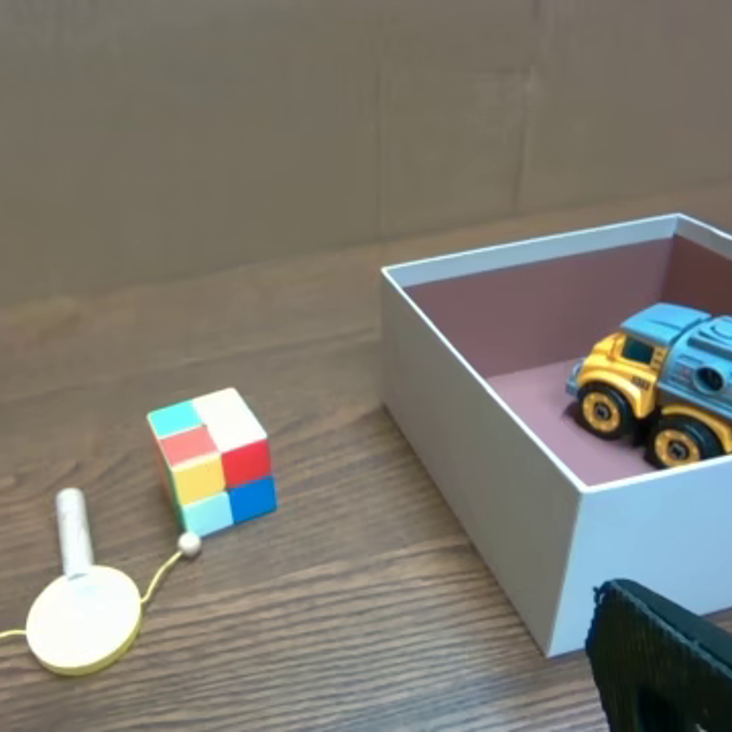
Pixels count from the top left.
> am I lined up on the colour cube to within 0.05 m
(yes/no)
no
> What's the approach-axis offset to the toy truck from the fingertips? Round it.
Around 0.21 m forward.
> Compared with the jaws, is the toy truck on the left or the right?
The answer is right.
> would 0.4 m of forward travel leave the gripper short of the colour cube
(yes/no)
no
